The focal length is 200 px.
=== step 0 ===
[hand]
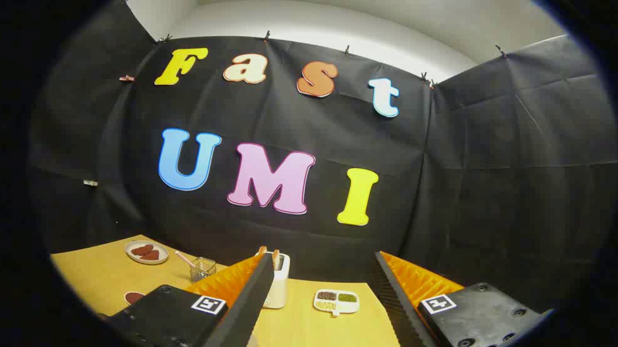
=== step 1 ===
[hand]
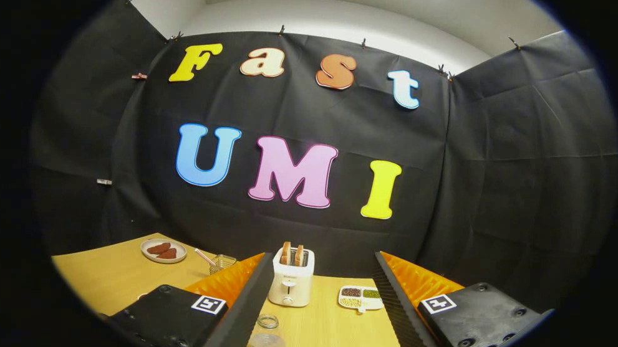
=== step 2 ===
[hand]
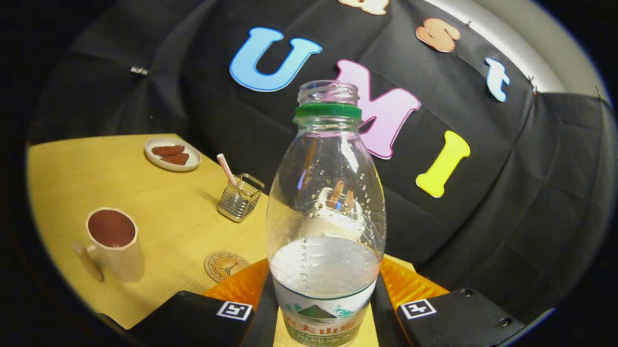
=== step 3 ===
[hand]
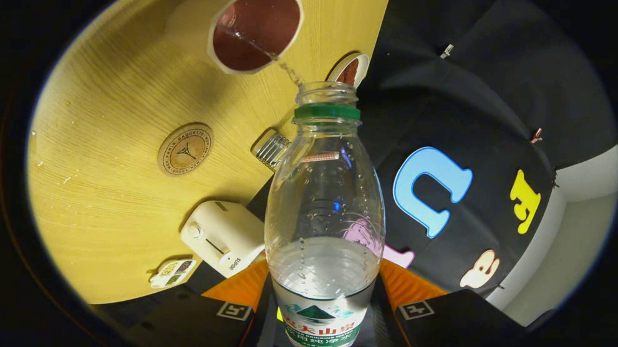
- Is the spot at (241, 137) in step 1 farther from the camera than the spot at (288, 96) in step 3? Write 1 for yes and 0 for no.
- 1
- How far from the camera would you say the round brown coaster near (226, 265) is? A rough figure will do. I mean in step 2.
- 30 cm
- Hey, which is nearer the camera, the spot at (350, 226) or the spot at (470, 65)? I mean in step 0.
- The spot at (350, 226)
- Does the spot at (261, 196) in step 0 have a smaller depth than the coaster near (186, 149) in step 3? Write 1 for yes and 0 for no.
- 0
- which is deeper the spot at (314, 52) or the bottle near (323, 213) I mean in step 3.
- The spot at (314, 52)
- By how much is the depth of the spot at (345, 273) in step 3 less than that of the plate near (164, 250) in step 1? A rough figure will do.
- 54 cm
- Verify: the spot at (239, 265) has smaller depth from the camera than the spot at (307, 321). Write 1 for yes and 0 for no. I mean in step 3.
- 0
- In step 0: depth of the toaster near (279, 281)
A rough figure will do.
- 49 cm
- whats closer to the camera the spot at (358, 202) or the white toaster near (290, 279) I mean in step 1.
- The white toaster near (290, 279)
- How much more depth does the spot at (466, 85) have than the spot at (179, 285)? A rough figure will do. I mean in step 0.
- 29 cm
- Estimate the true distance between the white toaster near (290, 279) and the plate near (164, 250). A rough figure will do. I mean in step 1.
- 58 cm
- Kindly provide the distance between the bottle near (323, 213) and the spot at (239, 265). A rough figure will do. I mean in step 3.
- 32 cm
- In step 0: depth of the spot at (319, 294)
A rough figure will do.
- 62 cm
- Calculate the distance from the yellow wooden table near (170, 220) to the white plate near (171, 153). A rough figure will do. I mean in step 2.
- 36 cm
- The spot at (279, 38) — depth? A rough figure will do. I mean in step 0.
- 99 cm
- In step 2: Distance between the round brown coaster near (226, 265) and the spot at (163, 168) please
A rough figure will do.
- 43 cm
